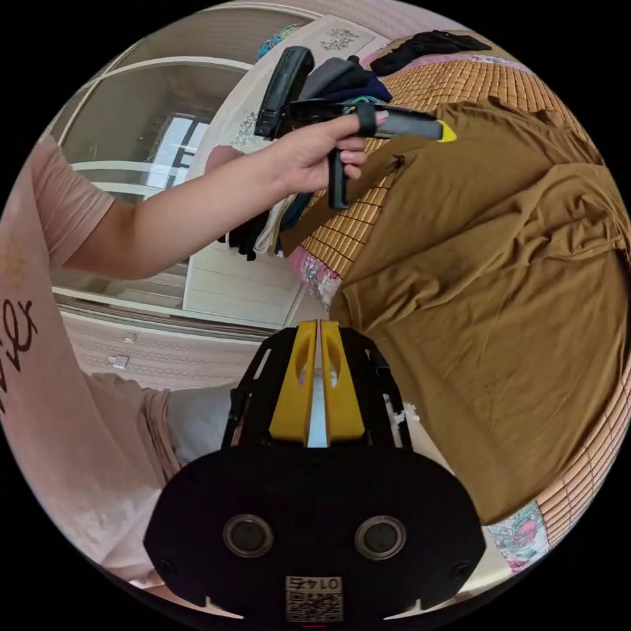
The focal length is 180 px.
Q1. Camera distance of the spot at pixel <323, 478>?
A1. Roughly 4.0 centimetres.

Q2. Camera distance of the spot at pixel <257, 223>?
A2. Roughly 65.8 centimetres.

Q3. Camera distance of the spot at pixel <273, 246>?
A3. Roughly 75.1 centimetres.

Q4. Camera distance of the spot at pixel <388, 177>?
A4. Roughly 30.8 centimetres.

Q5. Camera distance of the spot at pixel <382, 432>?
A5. Roughly 5.6 centimetres.

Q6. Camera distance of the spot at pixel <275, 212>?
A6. Roughly 62.1 centimetres.

